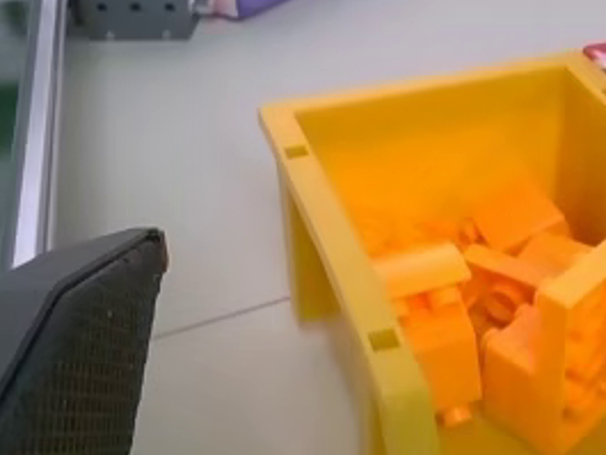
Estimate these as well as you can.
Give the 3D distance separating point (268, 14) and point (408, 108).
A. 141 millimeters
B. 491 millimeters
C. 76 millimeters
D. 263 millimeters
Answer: D.
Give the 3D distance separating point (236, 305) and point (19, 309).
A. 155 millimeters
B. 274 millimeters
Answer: B.
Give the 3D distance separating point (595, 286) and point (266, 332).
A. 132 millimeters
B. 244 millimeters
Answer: A.
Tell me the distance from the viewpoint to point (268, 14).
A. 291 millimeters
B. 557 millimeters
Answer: B.
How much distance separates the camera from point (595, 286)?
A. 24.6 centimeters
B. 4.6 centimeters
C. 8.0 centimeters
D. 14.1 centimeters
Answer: A.
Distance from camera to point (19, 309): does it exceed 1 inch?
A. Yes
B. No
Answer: A.
